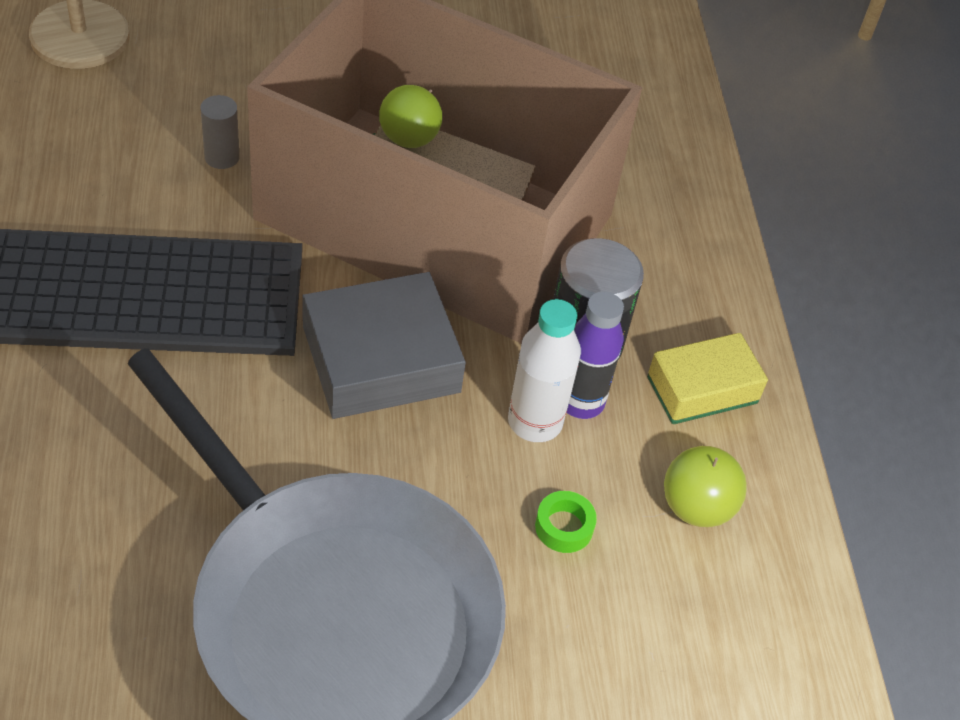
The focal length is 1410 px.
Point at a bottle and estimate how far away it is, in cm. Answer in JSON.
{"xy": [596, 354], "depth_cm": 120.0}
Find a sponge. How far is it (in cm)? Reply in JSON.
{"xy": [706, 378], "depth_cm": 126.7}
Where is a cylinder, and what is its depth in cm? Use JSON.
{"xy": [220, 131], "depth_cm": 138.3}
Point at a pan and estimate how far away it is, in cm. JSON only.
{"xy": [338, 591], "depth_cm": 113.8}
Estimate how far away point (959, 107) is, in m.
2.758
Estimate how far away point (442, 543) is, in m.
1.157
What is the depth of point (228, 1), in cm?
158.5
